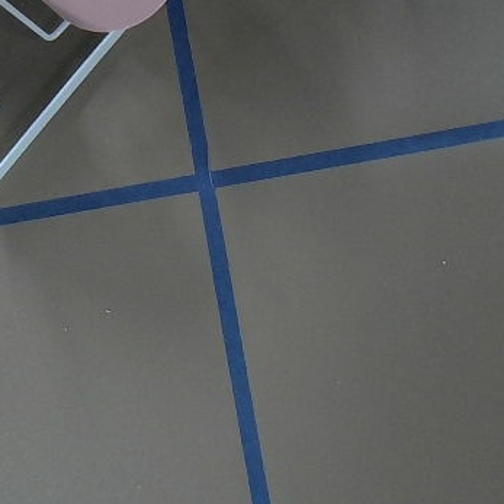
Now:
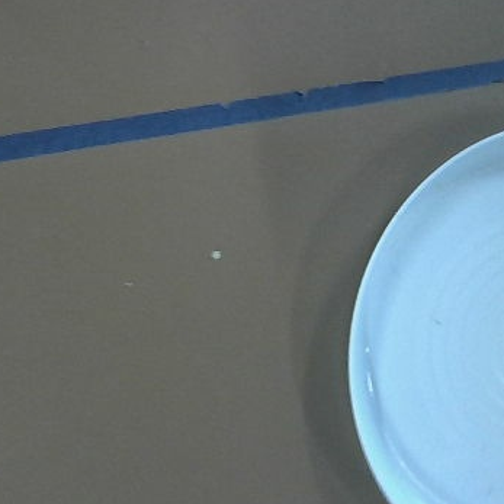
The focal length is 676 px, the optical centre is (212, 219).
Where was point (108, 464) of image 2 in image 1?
out of view
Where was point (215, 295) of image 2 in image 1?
out of view
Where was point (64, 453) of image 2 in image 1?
out of view
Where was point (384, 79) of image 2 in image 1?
out of view
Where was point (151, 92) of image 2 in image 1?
out of view
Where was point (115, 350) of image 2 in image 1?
out of view
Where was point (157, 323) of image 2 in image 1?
out of view
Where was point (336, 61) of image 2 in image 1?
out of view
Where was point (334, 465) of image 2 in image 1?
out of view
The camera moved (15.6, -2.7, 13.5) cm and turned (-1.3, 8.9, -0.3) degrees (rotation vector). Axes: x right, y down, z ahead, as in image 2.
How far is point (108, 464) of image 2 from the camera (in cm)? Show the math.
Same point in image 1: out of view, so can't triangulate
Depth by eye: about 25.8 cm
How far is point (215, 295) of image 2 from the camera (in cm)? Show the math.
Same point in image 1: out of view, so can't triangulate
Depth by eye: about 26.7 cm
